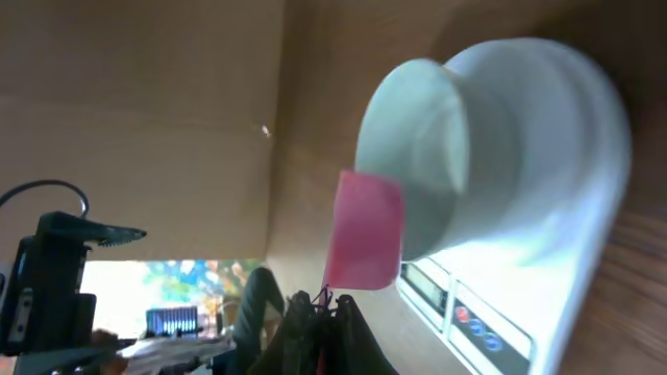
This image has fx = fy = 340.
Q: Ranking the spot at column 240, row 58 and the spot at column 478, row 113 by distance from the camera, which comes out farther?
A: the spot at column 240, row 58
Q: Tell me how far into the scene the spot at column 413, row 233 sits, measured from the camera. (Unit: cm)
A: 22.9 cm
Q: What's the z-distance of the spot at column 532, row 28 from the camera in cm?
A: 21.8 cm
